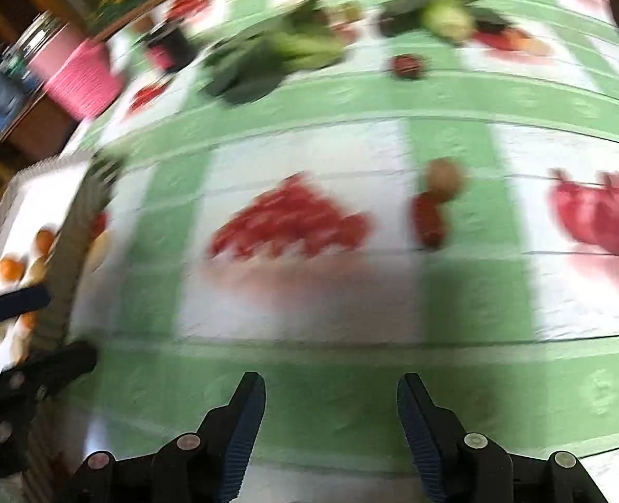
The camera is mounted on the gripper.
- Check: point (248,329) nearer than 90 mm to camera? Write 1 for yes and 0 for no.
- 0
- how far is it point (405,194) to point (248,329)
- 109 mm
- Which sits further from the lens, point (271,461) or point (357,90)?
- Point (357,90)
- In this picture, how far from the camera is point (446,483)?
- 53 mm
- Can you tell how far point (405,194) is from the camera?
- 167 mm
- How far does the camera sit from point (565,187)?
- 144 mm
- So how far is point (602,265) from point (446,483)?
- 154 mm
